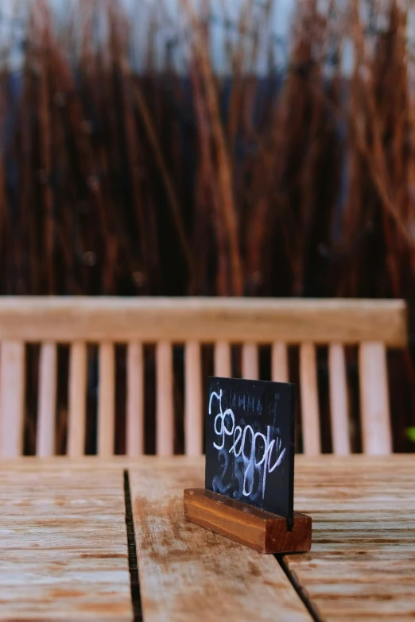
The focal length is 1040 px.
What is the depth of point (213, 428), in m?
1.016
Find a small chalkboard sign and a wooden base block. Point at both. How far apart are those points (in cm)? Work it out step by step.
Small chalkboard sign: pixel (250, 467), depth ≈ 94.1 cm
Wooden base block: pixel (247, 523), depth ≈ 89.8 cm
Offset across the image ≈ 4.2 cm
Depth offset = 94.1 − 89.8 = 4.3 cm
Straight-line distance = √(offset across the image² + depth offset²) = √(4.2² + 4.3²) = 6.0 cm
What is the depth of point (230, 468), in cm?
97.7
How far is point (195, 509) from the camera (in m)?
0.979
